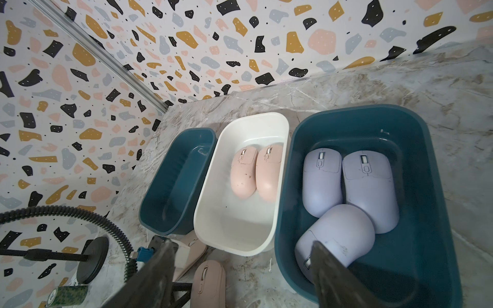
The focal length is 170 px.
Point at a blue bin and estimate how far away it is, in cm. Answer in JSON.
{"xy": [168, 204], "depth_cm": 46.1}
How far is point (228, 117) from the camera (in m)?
0.524
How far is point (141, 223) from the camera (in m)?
0.385
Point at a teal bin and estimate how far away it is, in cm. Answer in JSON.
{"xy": [408, 271], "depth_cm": 19.8}
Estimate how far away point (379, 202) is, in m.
0.218
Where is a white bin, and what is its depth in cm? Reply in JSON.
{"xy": [235, 223], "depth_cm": 34.2}
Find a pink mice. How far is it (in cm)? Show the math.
Pixel: (244, 187)
Endpoints: (242, 198), (245, 147)
Apparent span = √((245 - 242)² + (198 - 147)²) = 51 px
Real span ≈ 10.2 cm
Distance = focal length · real span / apparent span = 170 · 10.2 / 51 = 34.0 cm
